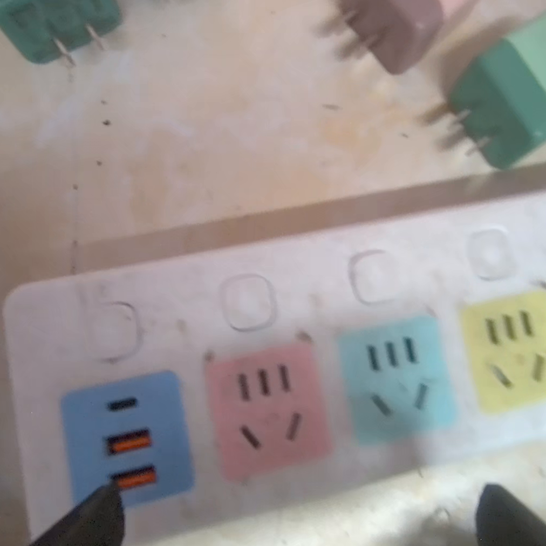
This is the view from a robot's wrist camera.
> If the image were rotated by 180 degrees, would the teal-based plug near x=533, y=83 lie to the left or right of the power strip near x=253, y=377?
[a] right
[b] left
[b] left
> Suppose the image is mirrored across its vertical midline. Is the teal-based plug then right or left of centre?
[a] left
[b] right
[a] left
